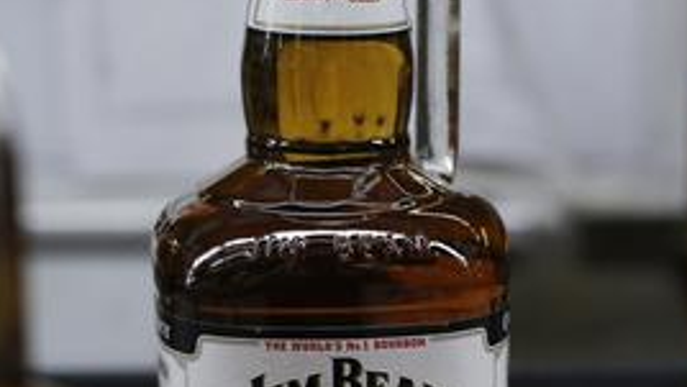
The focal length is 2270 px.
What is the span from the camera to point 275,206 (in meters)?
0.68

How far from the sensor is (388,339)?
63 centimetres

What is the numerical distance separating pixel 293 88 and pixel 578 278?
152 centimetres

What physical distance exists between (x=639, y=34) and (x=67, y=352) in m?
0.74

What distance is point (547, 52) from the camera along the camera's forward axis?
2.35 meters

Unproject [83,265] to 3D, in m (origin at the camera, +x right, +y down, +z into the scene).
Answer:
(-0.25, 0.07, 2.15)

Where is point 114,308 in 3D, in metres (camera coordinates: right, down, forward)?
(-0.21, 0.11, 2.06)

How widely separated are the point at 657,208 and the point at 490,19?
260mm

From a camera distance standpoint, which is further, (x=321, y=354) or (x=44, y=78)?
(x=44, y=78)

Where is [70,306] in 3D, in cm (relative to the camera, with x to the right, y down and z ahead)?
(-25, 10, 203)

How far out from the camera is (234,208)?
0.67m

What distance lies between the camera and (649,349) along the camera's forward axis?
7.04ft

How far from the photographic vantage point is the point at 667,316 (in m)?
2.19

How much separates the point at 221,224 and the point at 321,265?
1.4 inches

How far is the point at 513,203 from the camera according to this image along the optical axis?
7.15 ft

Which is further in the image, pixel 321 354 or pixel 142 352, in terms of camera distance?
pixel 142 352

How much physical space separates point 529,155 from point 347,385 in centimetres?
168

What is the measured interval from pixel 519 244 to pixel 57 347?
0.45 m

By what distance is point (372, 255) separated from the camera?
65 centimetres

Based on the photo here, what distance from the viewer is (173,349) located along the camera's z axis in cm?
66
